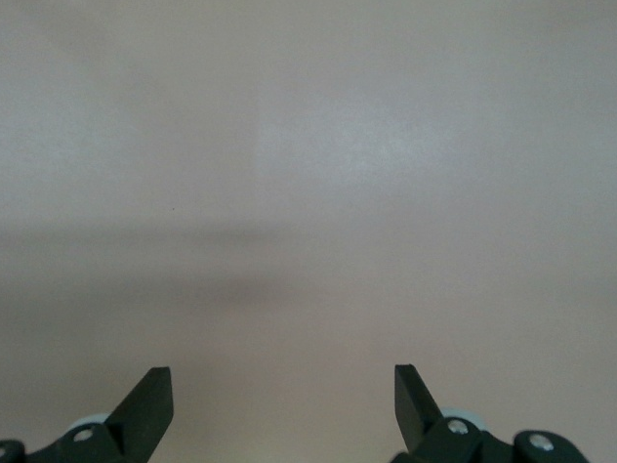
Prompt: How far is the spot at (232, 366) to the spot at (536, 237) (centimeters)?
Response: 55.3 cm.

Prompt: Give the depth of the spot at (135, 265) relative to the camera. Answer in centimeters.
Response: 62.1 cm.

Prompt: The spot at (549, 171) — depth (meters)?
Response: 0.603 m.

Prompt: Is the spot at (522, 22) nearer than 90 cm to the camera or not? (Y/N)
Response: Y.

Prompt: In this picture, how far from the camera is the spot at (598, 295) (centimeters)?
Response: 63.1 cm.

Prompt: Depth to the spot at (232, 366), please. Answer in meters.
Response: 0.647 m.

